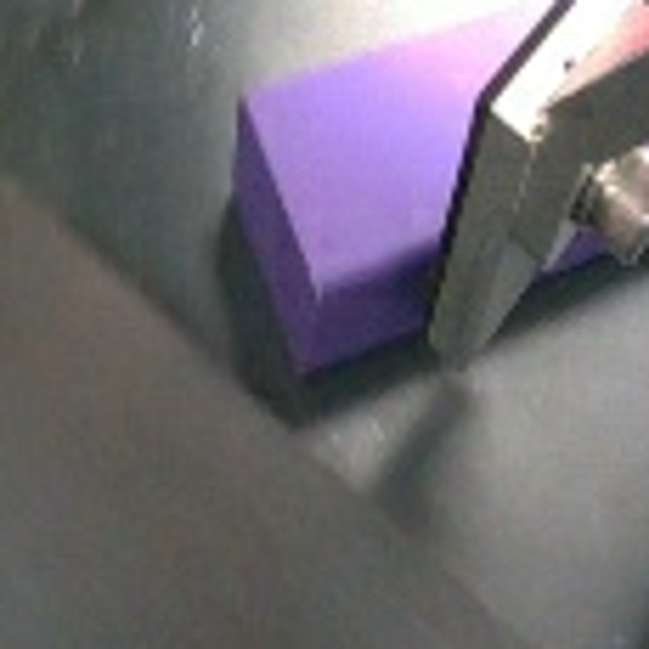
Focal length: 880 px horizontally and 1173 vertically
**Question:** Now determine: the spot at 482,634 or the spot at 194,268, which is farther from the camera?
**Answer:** Between the spot at 482,634 and the spot at 194,268, the more distant from the lens is the spot at 194,268.

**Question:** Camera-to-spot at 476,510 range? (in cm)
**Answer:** In camera coordinates, the spot at 476,510 has a depth of 14.2 cm.

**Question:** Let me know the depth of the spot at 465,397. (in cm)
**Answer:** The depth of the spot at 465,397 is 15.0 cm.

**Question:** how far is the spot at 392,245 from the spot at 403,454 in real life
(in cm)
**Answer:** Between the spot at 403,454 and the spot at 392,245, the distance is 2.6 cm.

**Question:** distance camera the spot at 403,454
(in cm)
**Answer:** Looking through the camera, the spot at 403,454 is about 14.4 cm away.

